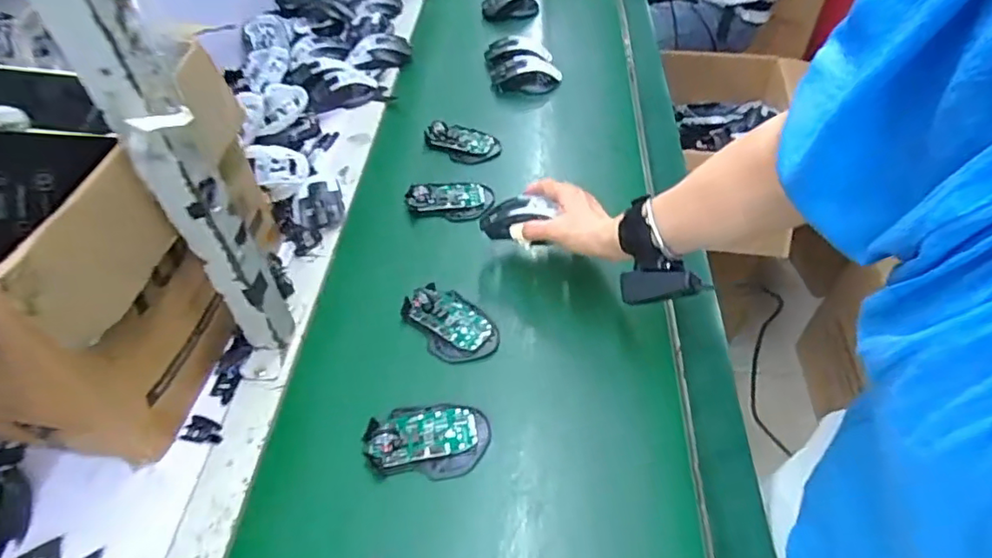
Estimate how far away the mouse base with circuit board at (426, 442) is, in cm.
53.7
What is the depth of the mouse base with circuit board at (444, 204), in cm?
76.2
